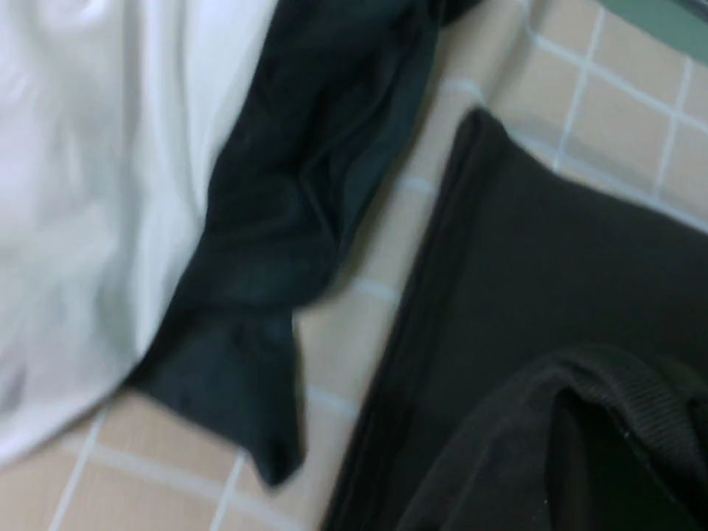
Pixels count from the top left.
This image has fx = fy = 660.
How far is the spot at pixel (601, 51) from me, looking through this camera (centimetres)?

28.2cm

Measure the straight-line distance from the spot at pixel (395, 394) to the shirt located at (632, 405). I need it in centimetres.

14.9cm

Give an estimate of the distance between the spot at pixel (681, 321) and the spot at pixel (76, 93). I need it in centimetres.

23.9cm

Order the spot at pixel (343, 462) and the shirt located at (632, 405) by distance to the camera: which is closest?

The shirt located at (632, 405)

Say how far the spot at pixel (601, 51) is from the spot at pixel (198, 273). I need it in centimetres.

19.2cm

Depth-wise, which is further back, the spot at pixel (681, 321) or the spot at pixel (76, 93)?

The spot at pixel (681, 321)

